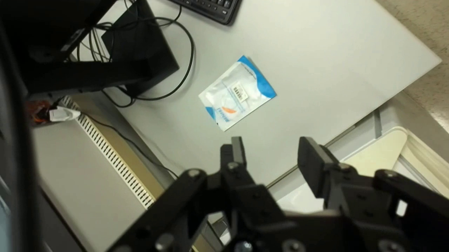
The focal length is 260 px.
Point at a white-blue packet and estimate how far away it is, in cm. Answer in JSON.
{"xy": [240, 91], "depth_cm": 72.0}
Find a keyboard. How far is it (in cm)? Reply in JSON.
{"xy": [223, 12], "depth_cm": 67.1}
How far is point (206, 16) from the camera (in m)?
0.707
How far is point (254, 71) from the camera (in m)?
0.686
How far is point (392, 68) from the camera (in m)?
0.541
